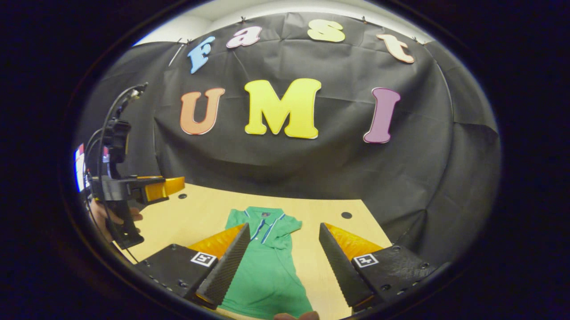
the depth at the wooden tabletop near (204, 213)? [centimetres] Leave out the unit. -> 51.1
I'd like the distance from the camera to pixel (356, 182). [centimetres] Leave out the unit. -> 67.8
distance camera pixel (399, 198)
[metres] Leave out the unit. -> 0.563
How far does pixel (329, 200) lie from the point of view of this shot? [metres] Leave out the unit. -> 0.706
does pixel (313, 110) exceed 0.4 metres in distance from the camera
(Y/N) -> Y
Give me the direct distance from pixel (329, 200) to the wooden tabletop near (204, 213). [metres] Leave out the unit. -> 0.614
